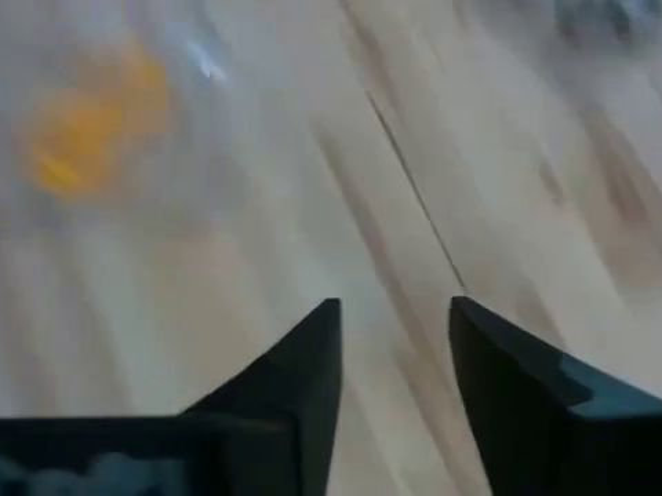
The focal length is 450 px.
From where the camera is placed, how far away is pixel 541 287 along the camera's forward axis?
0.883 feet

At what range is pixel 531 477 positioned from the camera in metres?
0.067

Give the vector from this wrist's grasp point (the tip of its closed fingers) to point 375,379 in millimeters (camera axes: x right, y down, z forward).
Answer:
(10, 62, 165)

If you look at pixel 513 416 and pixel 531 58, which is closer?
pixel 513 416

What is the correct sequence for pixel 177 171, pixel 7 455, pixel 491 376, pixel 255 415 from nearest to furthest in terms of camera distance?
pixel 7 455, pixel 255 415, pixel 491 376, pixel 177 171

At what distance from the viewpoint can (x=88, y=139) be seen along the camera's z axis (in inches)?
12.01

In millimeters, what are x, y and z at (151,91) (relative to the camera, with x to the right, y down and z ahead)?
(-118, -104, 305)

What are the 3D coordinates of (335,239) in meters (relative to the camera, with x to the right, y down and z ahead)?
(0.004, -0.006, 0.284)

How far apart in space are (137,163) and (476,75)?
229 mm

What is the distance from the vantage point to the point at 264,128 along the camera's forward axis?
0.969 ft

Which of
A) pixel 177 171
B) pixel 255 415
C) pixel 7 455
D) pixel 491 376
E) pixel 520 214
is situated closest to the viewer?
pixel 7 455

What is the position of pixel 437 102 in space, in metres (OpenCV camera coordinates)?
(0.070, -0.095, 0.287)

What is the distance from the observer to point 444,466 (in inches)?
10.41

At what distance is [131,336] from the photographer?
0.290 meters

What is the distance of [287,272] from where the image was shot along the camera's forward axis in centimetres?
28.5

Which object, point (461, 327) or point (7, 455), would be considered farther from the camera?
point (461, 327)

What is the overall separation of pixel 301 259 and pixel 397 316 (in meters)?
0.070

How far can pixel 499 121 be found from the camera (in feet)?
0.924

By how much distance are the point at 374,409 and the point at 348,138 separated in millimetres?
171

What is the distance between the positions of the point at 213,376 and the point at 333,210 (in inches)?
5.03

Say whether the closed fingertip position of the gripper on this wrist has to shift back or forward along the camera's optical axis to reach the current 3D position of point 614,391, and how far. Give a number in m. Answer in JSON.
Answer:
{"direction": "back", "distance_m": 0.049}

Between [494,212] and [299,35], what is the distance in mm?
174

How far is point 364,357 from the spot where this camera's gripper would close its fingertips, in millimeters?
174

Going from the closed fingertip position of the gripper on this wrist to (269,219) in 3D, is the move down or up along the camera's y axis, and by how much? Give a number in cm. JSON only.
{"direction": "up", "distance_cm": 3.7}

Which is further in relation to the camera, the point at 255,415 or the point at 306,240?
the point at 306,240

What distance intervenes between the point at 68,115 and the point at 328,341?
0.304 m

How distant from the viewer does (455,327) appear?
3.90 inches
